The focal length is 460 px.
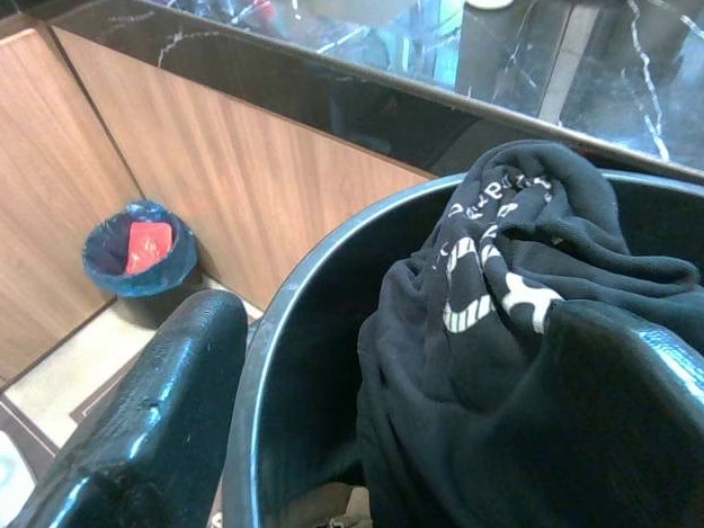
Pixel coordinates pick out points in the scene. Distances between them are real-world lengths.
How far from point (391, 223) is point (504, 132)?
17.6cm

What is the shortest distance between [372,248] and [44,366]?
1205mm

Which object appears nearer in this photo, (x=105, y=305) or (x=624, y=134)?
(x=624, y=134)

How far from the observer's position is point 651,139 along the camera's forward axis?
11.61 inches

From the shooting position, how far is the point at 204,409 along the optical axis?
0.074 m

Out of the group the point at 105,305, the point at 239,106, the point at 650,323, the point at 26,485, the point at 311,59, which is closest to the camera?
the point at 650,323

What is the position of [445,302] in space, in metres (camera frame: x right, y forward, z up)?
(0.035, 0.172, -0.015)

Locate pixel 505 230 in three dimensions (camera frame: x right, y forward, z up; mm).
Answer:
(64, 190, 14)

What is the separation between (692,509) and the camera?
0.208 ft

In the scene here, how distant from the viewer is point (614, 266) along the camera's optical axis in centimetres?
16.2

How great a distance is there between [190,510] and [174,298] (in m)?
1.051

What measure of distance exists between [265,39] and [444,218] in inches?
14.56

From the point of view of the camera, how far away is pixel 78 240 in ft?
3.426

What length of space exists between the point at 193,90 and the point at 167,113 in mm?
120

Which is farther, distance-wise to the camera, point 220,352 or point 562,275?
point 562,275

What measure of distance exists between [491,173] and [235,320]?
0.534ft

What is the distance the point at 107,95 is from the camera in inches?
32.30

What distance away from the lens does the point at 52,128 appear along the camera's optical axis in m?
0.892

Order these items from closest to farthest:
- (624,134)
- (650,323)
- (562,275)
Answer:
1. (650,323)
2. (562,275)
3. (624,134)

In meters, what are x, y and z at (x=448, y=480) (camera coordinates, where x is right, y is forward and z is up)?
(0.031, 0.145, -0.070)

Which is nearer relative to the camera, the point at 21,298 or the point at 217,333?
the point at 217,333

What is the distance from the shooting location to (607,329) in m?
0.080

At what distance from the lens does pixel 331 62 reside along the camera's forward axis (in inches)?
17.11
